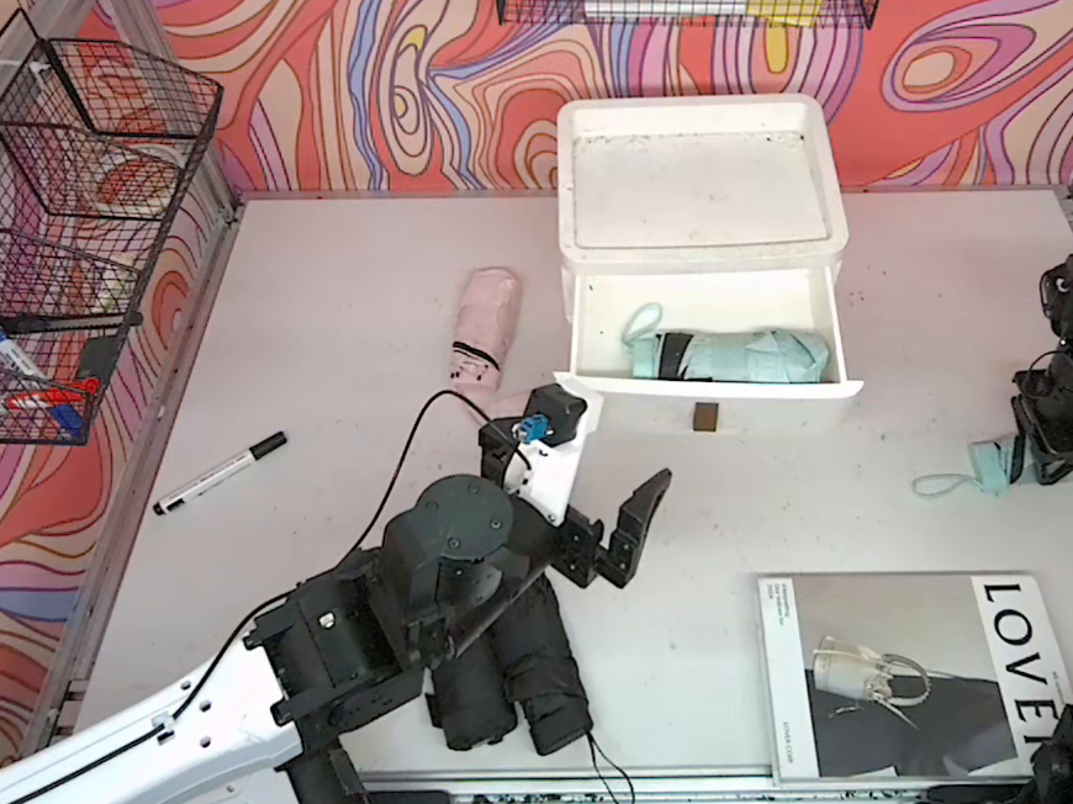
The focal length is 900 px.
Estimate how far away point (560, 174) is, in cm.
88.3
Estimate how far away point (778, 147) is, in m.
0.94
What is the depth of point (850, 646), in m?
0.81
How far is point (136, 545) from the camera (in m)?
0.92
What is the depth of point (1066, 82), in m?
1.14
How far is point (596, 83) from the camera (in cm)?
114.0
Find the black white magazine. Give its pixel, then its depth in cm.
(866, 677), 79.7 cm
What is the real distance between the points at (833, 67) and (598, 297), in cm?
45.8
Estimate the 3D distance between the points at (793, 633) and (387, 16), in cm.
80.3
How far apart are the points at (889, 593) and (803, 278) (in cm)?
31.1
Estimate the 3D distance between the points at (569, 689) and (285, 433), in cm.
42.1
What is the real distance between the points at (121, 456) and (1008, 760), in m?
0.95
